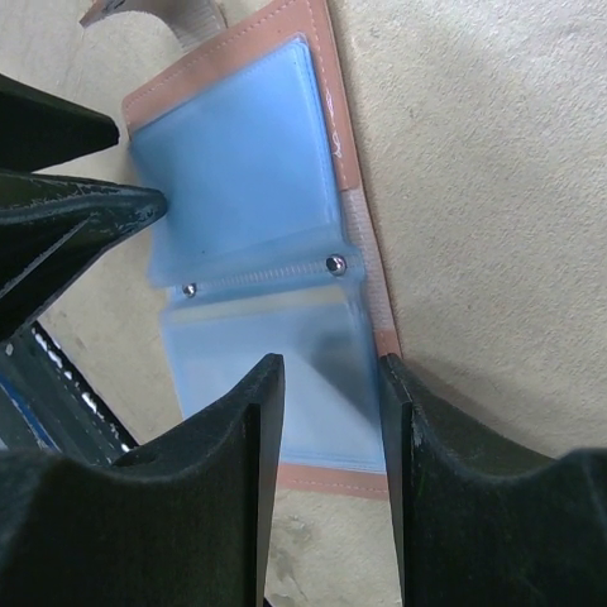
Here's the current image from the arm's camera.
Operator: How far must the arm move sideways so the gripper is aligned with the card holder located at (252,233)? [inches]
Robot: 1 to the left
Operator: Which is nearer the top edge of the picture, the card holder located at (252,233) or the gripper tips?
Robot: the card holder located at (252,233)
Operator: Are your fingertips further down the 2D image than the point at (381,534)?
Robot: no
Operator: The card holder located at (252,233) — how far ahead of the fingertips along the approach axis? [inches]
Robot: 2
